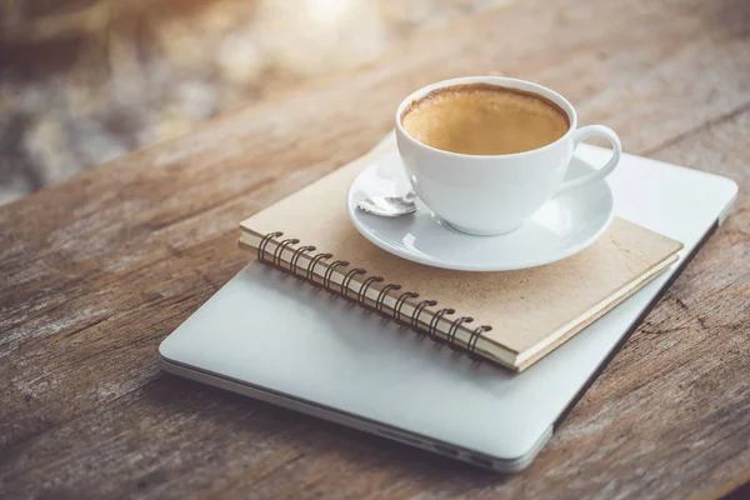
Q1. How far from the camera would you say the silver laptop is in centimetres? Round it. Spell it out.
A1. Sixty-one centimetres

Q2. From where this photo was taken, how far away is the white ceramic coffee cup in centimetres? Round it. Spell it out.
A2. Sixty-three centimetres

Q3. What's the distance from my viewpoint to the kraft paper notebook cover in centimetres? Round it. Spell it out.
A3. Sixty-four centimetres

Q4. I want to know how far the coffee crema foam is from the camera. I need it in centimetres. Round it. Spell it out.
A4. Seventy centimetres

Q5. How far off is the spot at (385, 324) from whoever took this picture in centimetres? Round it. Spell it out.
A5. Sixty-four centimetres

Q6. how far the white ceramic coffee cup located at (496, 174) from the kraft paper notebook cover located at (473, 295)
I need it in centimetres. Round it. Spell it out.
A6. Six centimetres

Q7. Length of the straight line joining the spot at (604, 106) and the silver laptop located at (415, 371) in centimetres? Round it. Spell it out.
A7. Thirty-six centimetres

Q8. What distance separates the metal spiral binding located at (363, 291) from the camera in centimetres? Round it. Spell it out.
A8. Sixty-five centimetres

